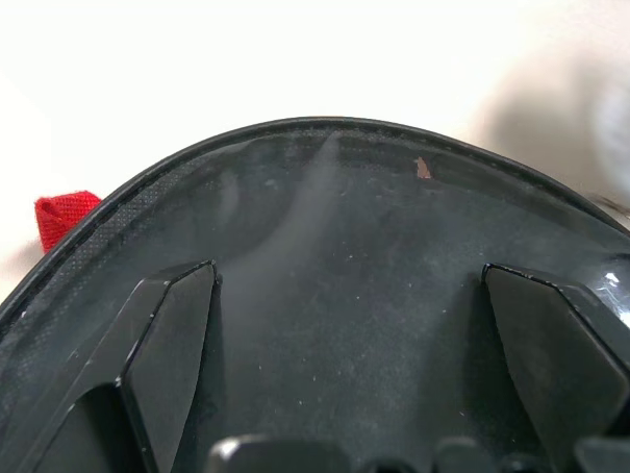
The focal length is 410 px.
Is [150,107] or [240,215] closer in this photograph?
[240,215]

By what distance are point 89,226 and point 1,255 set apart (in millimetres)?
44

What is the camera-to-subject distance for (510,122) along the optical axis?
0.158m

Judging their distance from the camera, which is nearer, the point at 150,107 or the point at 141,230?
the point at 141,230

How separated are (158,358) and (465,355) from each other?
7.0 cm

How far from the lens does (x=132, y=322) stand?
0.218 feet

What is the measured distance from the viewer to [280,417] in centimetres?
9.1

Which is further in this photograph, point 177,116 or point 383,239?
point 177,116

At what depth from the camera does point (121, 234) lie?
105mm

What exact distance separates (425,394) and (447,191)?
5.8 centimetres

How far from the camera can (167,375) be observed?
0.234 feet

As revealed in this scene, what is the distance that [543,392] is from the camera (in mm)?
78

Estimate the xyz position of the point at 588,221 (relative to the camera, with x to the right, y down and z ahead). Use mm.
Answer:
(76, -4, 113)

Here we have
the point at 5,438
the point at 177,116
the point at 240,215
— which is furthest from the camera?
the point at 177,116

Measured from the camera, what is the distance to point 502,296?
96 mm

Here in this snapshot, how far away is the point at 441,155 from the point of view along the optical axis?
12.4cm

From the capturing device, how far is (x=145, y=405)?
63 mm

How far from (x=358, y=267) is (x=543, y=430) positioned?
0.053m

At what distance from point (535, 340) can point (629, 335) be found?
0.69 inches

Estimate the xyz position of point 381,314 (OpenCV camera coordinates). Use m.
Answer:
(0.016, 0.019, 0.102)

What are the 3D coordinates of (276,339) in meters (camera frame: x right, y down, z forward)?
(-0.009, 0.024, 0.097)

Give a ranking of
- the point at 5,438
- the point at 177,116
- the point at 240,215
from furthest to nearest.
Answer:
the point at 177,116
the point at 240,215
the point at 5,438

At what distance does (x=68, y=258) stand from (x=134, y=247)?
0.050ft
